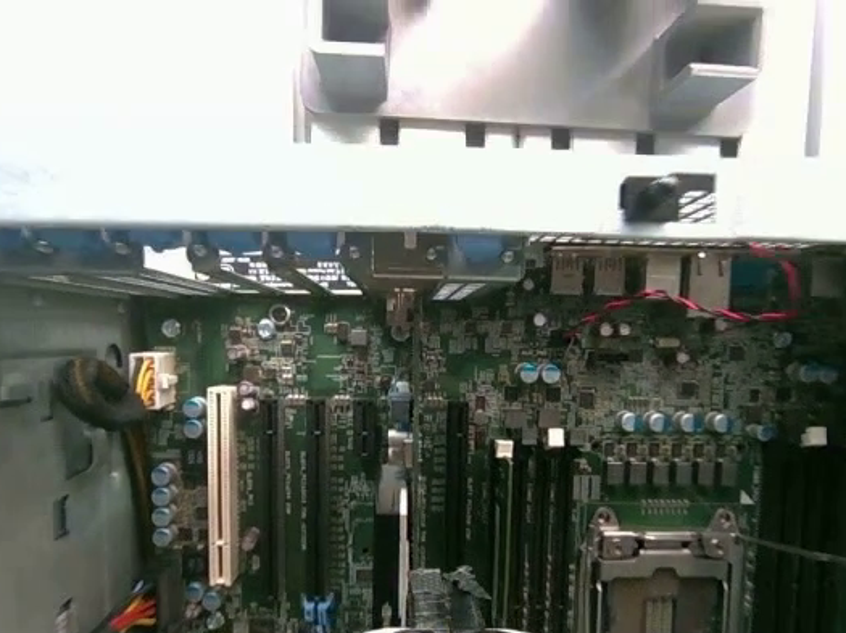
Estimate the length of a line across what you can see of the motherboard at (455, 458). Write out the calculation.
Real size ≈ 27.5 cm
Edge pixels: (150, 448), (761, 468)
Size in the image = √((761 − 150)² + (468 − 448)²) = 611 px
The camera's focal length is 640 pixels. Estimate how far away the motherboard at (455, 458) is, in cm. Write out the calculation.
Distance from the camera = focal length × real size / size in the image = 640 × 27.5 / 611 = 28.8 cm
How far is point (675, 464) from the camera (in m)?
0.282
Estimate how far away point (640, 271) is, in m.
0.256
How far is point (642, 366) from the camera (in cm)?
28.2
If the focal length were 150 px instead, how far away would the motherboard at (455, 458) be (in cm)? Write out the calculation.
Distance from the camera = focal length × real size / size in the image = 150 × 27.5 / 611 = 6.8 cm
